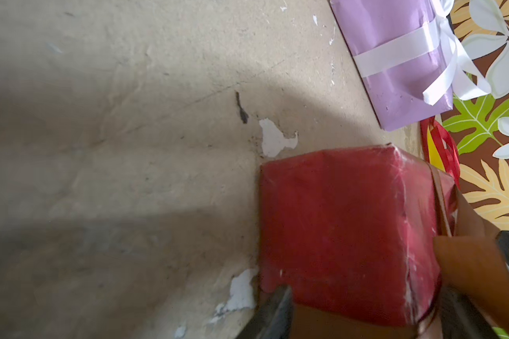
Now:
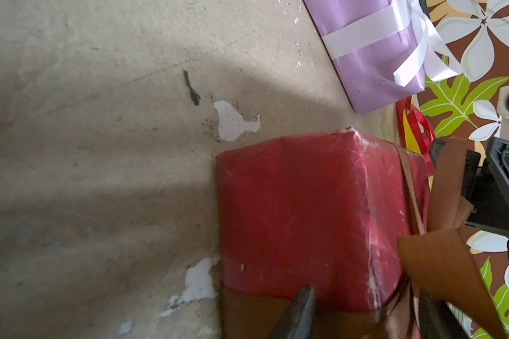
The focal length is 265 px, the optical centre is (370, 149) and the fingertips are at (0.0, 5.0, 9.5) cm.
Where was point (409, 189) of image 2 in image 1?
[441, 206]
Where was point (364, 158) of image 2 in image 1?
[403, 173]
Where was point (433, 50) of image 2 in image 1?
[462, 69]
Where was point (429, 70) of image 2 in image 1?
[457, 89]
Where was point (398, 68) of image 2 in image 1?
[427, 87]
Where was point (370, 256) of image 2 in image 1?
[408, 269]
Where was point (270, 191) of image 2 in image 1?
[310, 201]
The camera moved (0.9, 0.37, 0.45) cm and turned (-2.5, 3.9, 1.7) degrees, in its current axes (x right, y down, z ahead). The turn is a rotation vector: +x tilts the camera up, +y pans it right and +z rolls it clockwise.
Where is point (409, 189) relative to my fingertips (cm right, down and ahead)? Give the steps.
Same point in image 1: (441, 206)
Lens distortion: small
Corrected for the turn = (441, 206) rotated by (2.5, -3.9, -1.7) degrees = (423, 191)
Parallax in x = 423 - 409 = 14 px
Pixels from centre = 423 - 370 = 53 px
Depth = (focal length * move right - pixels from centre * move ahead) / parallax = (265 * 0.9 - 53 * 0.45) / 14 = (238.5 - 23.85) / 14 = 214.65 / 14 = 15.3 cm
Right of the camera = (x - centre x) * depth / focal length = (409 - 370) * 15.3 / 265 = 2.3 cm
Down from the camera = (y - centre y) * depth / focal length = (189 - 149) * 15.3 / 265 = 2.3 cm
From the fingertips = (right, down, depth) - fingertips = (2.3, 2.3, 15.3) - (0.0, 5.0, 9.5) = (2.3, -2.7, 5.8) cm
Would the fingertips close on that exact spot? no
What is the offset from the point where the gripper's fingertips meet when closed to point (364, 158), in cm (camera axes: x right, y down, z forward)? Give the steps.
Same point in image 1: (403, 173)
Lens distortion: small
Corrected for the turn = (403, 173) rotated by (2.5, -3.9, -1.7) degrees = (385, 161)
Parallax in x = 385 - 364 = 21 px
Pixels from centre = 385 - 370 = 15 px
Depth = (focal length * move right - pixels from centre * move ahead) / parallax = (265 * 0.9 - 15 * 0.45) / 21 = (238.5 - 6.75) / 21 = 231.75 / 21 = 11.0 cm
Right of the camera = (x - centre x) * depth / focal length = (364 - 370) * 11.0 / 265 = -0.2 cm
Down from the camera = (y - centre y) * depth / focal length = (158 - 149) * 11.0 / 265 = 0.4 cm
From the fingertips = (right, down, depth) - fingertips = (-0.2, 0.4, 11.0) - (0.0, 5.0, 9.5) = (-0.2, -4.6, 1.5) cm
Would the fingertips close on that exact spot? no
